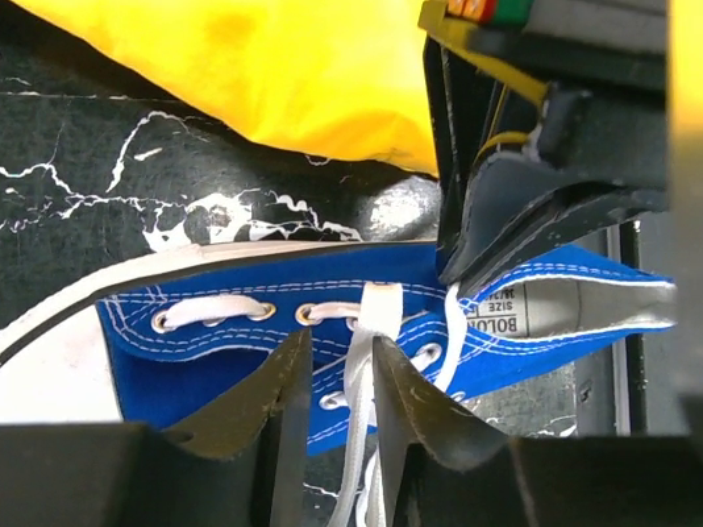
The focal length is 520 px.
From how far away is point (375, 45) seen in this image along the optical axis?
20.7cm

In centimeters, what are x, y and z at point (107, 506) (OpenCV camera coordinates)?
(-1.6, 1.6, 3.4)

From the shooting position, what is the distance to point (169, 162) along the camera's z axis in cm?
21.0

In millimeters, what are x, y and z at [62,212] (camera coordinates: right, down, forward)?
(-112, -20, 199)

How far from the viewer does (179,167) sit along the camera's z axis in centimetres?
21.1

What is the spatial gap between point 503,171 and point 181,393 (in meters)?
0.126

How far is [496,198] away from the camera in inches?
4.37

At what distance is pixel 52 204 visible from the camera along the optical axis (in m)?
0.198

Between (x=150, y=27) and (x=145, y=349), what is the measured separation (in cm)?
11.1

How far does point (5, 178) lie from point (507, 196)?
0.186 meters

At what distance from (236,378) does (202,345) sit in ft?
0.057

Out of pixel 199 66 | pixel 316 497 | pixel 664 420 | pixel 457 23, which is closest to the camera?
pixel 457 23

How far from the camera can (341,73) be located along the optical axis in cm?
20.3

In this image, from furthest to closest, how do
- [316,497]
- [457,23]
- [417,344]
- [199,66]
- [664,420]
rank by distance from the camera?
[664,420]
[316,497]
[199,66]
[417,344]
[457,23]

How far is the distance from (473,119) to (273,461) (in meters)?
0.098

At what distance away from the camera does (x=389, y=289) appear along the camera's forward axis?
151 mm

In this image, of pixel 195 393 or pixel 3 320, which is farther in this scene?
pixel 3 320

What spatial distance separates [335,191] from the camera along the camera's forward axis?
0.230 meters

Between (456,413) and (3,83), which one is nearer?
(456,413)

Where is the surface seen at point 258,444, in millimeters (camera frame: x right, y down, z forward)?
(-12, 24, 67)

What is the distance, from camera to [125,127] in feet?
0.675

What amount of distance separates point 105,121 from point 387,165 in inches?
4.70

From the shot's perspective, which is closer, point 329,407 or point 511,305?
point 329,407
